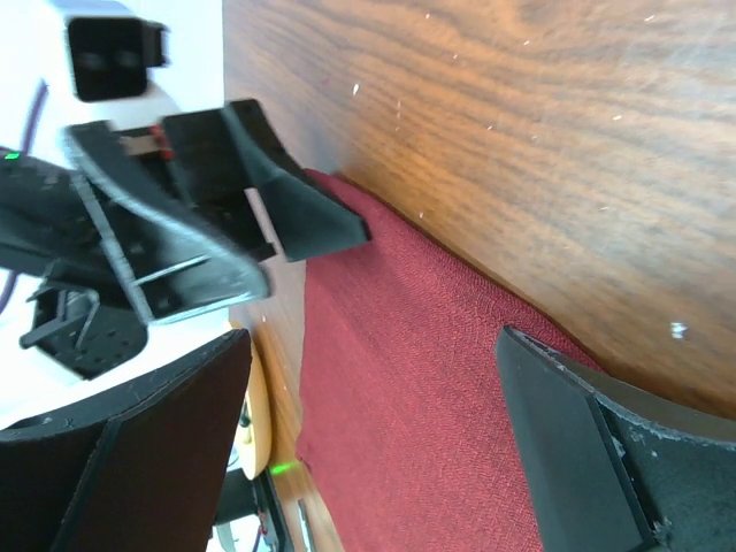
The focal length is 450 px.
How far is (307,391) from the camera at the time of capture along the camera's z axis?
1.192ft

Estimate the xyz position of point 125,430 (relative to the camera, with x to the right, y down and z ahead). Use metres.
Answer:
(-0.043, 0.025, 0.076)

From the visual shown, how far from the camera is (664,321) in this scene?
107 mm

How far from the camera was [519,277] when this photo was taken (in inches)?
5.81

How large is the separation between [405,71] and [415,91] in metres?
0.013

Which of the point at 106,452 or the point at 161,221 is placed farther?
the point at 161,221

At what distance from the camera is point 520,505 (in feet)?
0.508

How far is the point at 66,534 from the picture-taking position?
0.215 ft

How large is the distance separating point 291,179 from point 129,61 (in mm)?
106

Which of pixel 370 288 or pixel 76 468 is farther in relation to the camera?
pixel 370 288

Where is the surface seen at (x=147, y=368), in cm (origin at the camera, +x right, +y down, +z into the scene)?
(-40.0, 14.9, 78.3)

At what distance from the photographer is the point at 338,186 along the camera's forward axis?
9.94 inches

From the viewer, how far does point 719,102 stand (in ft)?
0.300

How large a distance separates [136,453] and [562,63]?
138 millimetres

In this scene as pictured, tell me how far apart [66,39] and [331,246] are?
0.160 m

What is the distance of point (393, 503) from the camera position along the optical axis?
245mm

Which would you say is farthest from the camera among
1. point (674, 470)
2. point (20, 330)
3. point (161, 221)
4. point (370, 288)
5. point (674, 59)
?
point (20, 330)
